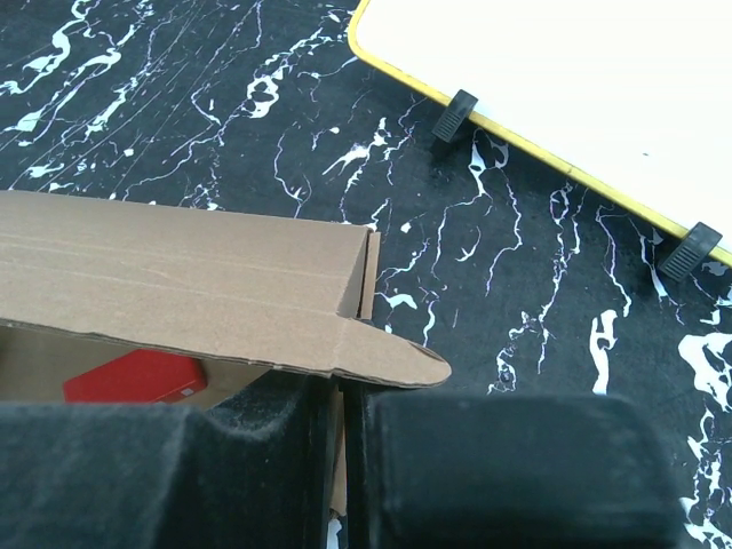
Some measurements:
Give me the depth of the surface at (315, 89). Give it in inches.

12.7 in

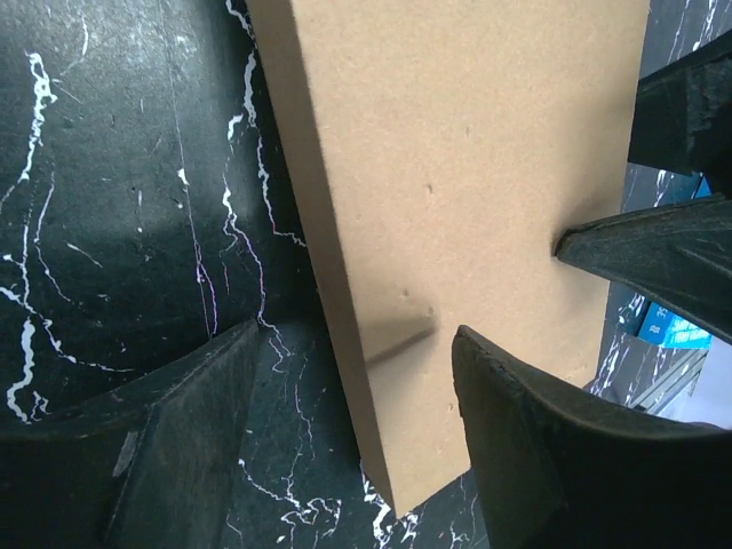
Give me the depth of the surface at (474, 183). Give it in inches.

5.4 in

